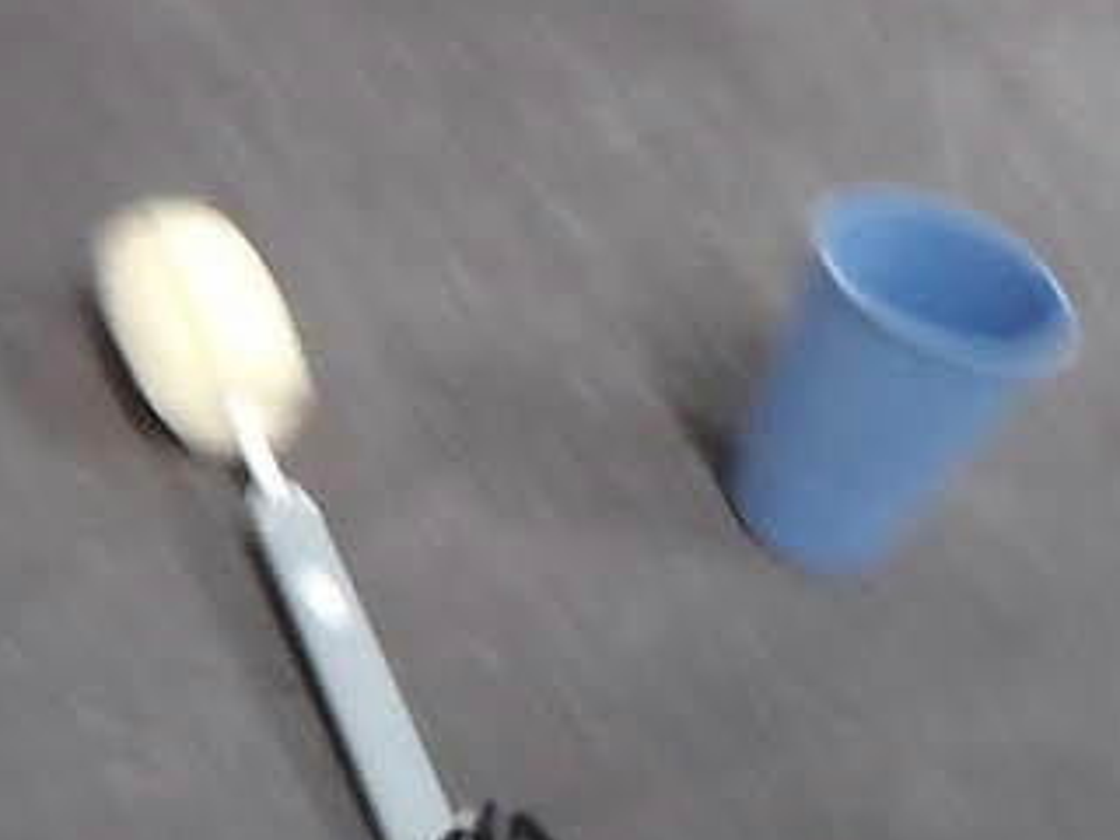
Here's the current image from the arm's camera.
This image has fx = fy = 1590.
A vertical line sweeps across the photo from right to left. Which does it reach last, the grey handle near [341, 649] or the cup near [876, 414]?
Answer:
the grey handle
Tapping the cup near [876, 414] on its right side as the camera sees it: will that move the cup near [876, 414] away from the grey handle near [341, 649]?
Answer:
no
